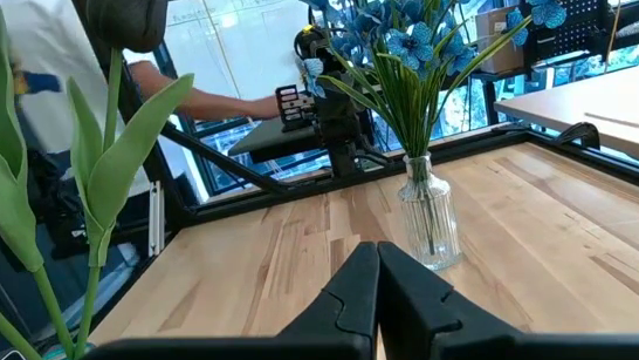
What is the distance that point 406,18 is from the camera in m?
0.316

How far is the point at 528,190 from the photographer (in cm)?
53.7

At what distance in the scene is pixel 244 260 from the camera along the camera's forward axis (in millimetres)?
579

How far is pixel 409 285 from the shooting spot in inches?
2.92

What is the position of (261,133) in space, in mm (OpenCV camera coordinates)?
(-197, -161, 1330)

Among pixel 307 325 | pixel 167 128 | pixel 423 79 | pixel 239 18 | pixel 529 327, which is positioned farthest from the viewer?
pixel 239 18

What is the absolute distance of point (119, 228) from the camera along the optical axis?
2.809 ft

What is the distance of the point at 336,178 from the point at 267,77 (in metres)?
2.703

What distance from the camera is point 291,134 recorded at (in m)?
1.168

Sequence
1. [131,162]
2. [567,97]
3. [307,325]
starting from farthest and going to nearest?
[567,97], [131,162], [307,325]

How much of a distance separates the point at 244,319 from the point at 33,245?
0.288 meters

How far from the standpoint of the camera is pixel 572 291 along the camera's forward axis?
1.057ft

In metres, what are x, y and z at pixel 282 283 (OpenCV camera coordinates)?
(-0.046, 0.132, 0.483)

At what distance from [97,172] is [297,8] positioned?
10.936 ft

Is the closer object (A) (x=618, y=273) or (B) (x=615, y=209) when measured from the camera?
(A) (x=618, y=273)

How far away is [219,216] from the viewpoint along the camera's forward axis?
2.636ft

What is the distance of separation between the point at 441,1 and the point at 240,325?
1.262 ft

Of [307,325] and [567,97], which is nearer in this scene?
[307,325]

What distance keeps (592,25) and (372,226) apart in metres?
2.416

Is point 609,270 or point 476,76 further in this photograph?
point 476,76

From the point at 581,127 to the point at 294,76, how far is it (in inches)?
114.40

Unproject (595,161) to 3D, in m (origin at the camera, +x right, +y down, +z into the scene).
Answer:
(0.421, -0.029, 0.550)

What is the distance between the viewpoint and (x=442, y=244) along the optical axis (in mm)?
413
